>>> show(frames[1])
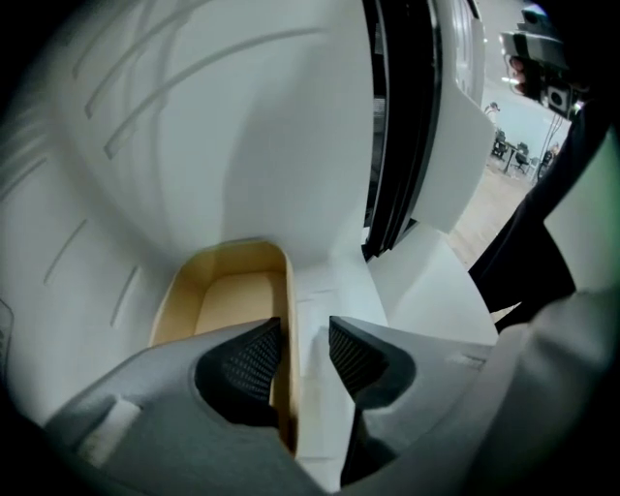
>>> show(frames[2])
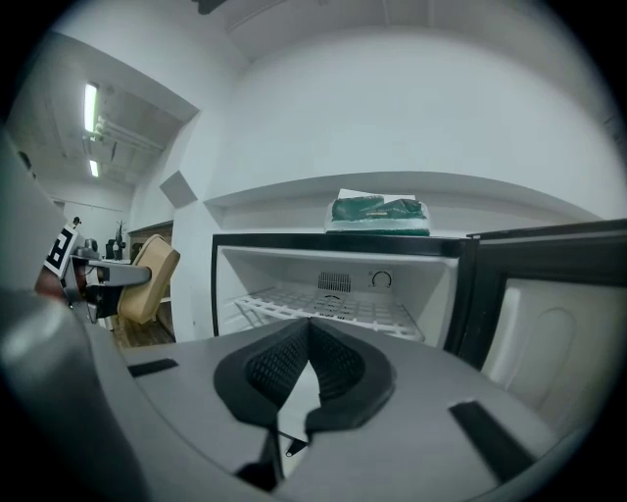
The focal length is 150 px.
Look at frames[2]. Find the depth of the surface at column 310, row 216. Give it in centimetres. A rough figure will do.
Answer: In camera coordinates, the surface at column 310, row 216 has a depth of 66 cm.
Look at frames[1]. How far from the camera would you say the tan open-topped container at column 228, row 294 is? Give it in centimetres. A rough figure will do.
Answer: From where the picture was taken, the tan open-topped container at column 228, row 294 is about 13 cm away.
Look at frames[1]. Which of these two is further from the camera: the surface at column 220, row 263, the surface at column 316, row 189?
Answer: Out of the surface at column 220, row 263 and the surface at column 316, row 189, the one further from the camera is the surface at column 220, row 263.
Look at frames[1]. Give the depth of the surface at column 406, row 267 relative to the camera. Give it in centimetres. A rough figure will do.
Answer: Looking through the camera, the surface at column 406, row 267 is about 20 cm away.
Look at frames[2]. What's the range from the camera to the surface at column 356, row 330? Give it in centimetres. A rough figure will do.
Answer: The depth of the surface at column 356, row 330 is 8 cm.
